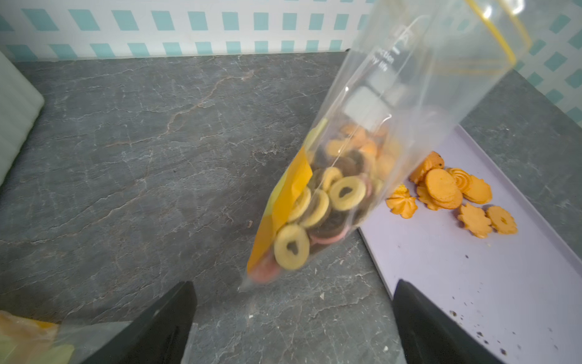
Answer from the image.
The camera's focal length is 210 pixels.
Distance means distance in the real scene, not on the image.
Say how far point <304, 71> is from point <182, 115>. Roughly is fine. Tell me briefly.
Just about 24 cm.
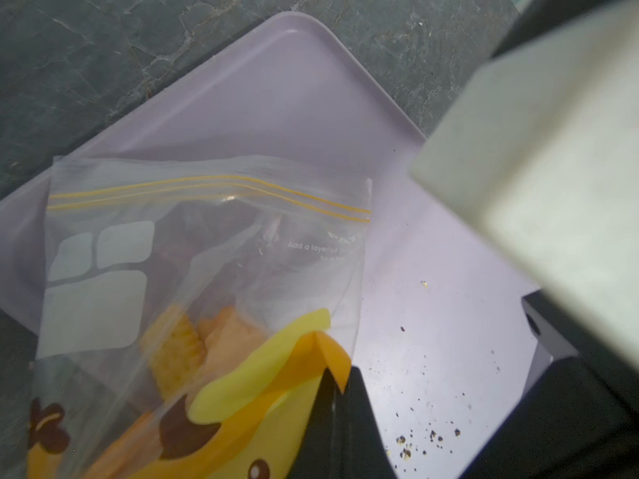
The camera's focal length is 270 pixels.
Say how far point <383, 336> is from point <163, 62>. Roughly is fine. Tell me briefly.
Just about 25 cm.
